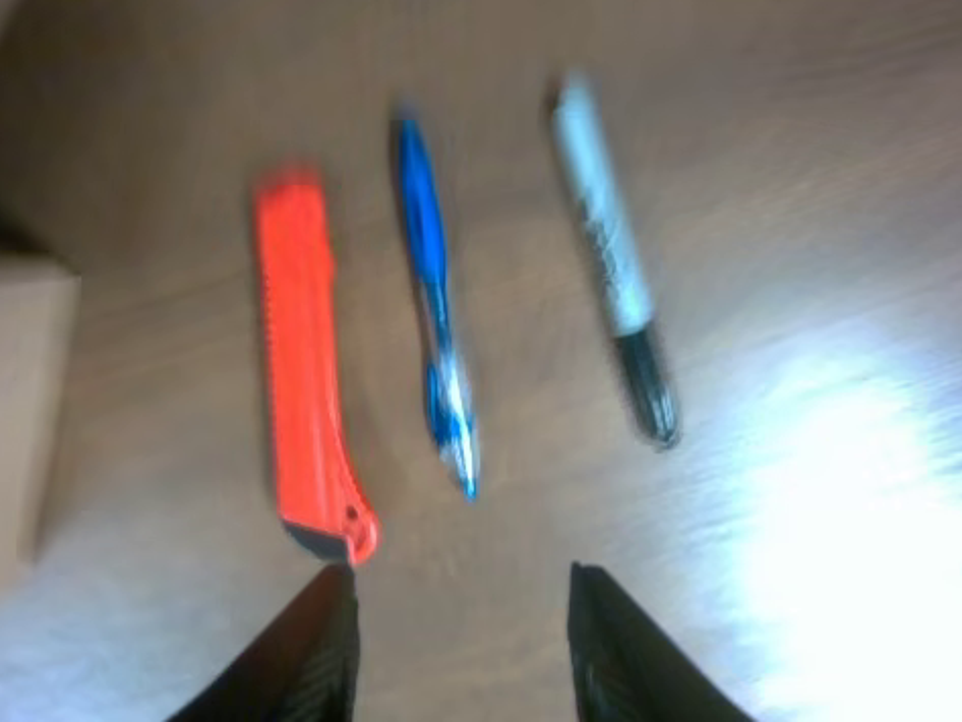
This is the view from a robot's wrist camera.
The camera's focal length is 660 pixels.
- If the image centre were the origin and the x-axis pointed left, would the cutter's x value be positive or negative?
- positive
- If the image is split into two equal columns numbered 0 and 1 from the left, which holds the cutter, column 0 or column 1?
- column 0
